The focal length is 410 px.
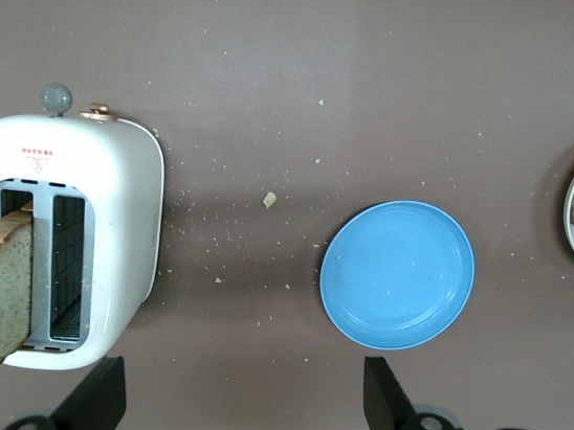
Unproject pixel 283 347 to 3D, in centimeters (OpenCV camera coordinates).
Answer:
(-0.5, 17.9, 54.9)

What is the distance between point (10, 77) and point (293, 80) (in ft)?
1.059

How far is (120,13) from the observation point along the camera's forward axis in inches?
17.46

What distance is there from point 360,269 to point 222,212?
192mm

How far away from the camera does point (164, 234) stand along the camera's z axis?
19.69 inches

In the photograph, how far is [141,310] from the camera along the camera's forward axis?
51.7 centimetres

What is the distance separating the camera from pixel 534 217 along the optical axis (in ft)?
1.795

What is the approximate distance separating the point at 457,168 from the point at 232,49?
1.032 feet

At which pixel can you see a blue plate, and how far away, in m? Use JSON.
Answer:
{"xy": [398, 274], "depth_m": 0.538}

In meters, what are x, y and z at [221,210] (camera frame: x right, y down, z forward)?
(-0.081, -0.005, 0.502)

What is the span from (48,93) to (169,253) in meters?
0.242

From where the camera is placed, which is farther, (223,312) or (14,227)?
(223,312)

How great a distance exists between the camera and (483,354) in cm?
58.3

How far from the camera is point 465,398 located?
595 millimetres

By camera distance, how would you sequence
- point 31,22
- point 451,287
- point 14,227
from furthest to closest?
point 451,287, point 31,22, point 14,227

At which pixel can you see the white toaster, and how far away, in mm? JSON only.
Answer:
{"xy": [112, 218], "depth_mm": 329}

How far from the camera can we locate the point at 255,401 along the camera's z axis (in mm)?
561

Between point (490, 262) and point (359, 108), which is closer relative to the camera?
point (359, 108)

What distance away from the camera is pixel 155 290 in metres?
0.514
